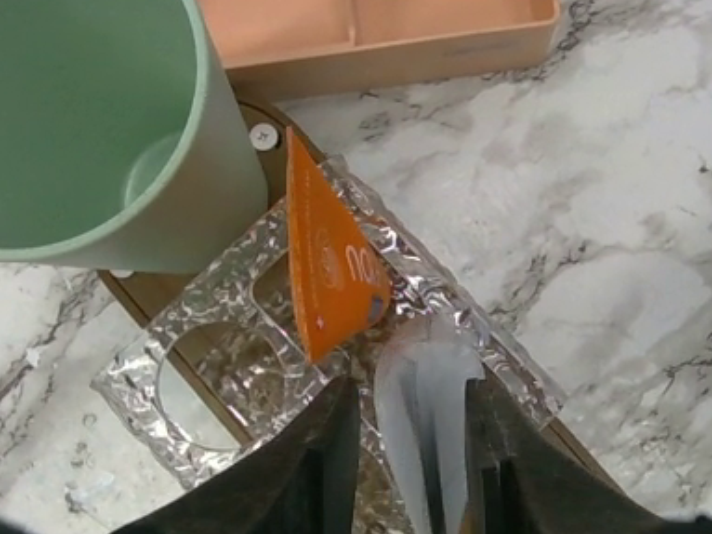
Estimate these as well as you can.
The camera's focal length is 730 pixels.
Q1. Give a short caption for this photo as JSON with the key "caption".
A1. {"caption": "A gripper over a marbled surface with a green container, an orange packet and crinkled clear plastic"}

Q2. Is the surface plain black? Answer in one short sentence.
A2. No, it's white with grey marbling.

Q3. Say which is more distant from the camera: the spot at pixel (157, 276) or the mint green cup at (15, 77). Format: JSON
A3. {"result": "spot at pixel (157, 276)"}

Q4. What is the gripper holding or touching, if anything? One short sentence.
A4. It seems to have a translucent, whitish rounded object between its dark fingers.

